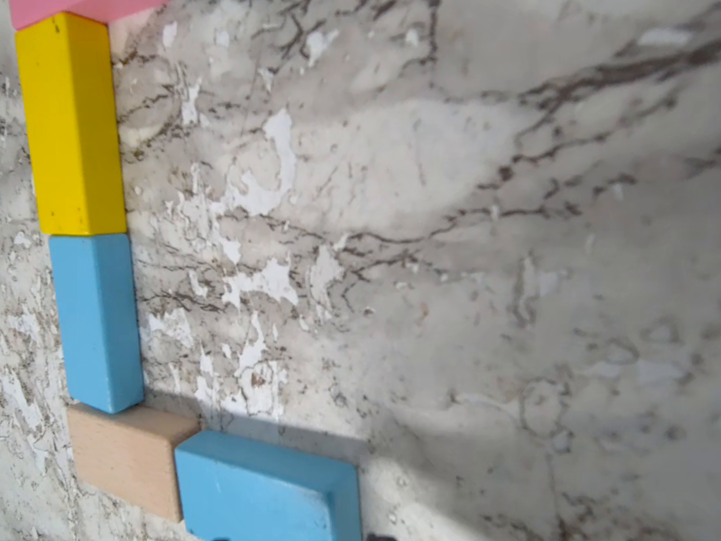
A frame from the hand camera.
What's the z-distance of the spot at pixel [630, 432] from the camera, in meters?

0.090 meters

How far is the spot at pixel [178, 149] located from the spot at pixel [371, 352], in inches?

3.2 inches

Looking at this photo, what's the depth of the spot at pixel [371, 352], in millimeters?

110 millimeters

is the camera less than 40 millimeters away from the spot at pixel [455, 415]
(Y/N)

N

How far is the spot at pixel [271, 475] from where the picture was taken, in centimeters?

11.1 centimeters

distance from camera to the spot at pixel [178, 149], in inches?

5.1 inches

